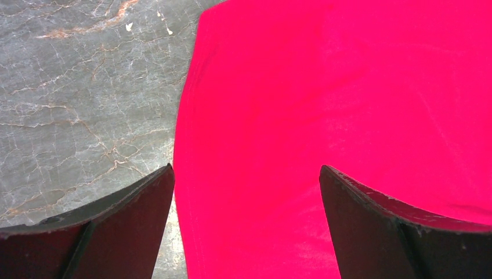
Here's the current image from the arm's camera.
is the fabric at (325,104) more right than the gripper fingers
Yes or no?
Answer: Yes
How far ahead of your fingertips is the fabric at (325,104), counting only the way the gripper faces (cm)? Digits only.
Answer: 17
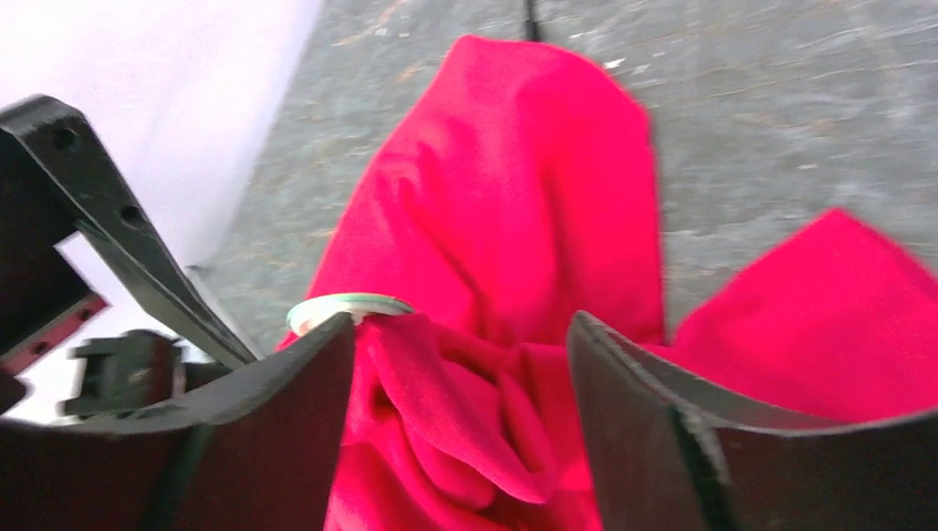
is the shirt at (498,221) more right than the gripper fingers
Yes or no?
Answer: Yes
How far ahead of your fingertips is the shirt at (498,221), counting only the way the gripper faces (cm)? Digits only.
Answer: 16
